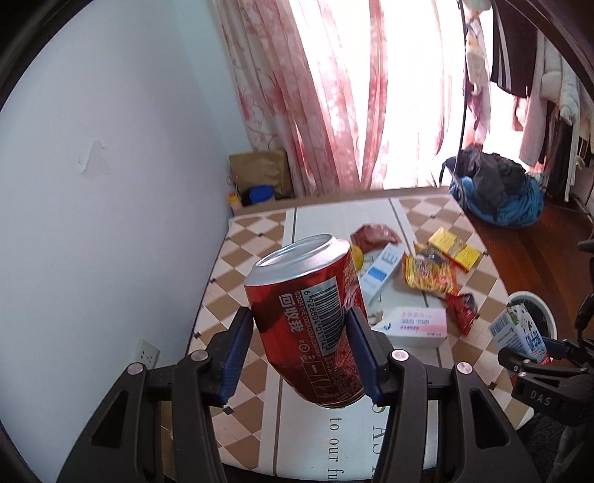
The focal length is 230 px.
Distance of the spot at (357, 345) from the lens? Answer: The camera sees the spot at (357, 345) at a depth of 0.088 m.
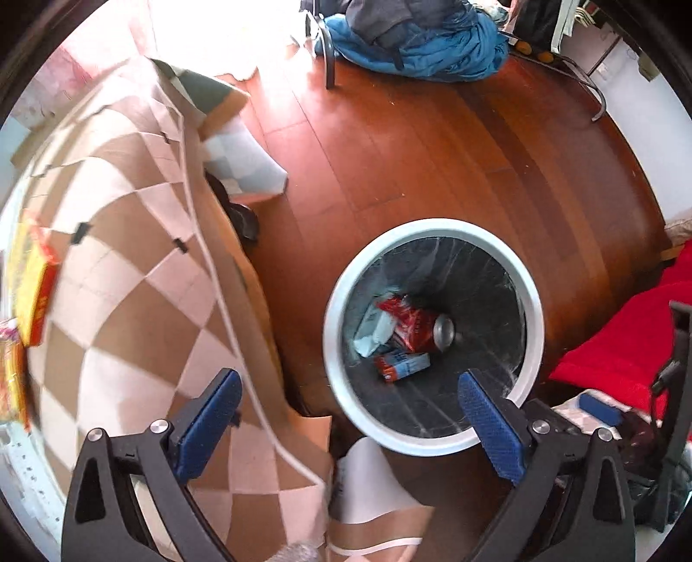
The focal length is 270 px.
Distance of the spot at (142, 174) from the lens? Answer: The camera sees the spot at (142, 174) at a depth of 0.125 m.
